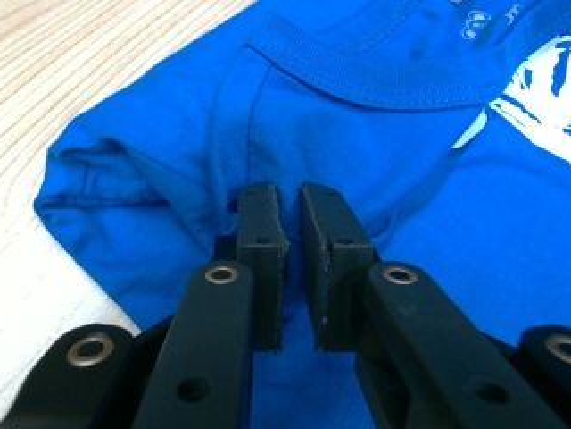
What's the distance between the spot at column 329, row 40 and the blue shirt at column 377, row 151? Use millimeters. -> 44
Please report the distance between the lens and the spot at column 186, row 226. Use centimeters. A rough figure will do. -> 10
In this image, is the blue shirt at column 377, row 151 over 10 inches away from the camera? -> no
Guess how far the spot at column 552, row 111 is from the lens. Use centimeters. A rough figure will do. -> 14
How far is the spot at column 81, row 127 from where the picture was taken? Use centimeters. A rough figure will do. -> 11
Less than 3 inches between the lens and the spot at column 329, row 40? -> no
